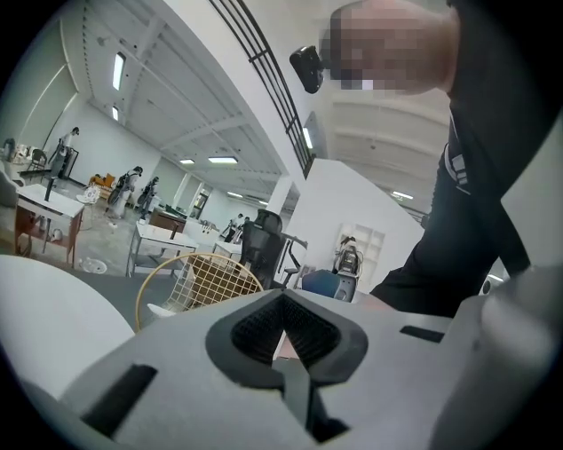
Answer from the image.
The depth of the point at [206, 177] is 5.72 meters.
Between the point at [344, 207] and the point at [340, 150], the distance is 4.09 meters.
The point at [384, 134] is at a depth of 3.73 meters.
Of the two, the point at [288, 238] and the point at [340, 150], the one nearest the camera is the point at [288, 238].
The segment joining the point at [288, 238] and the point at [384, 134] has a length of 5.50 meters.
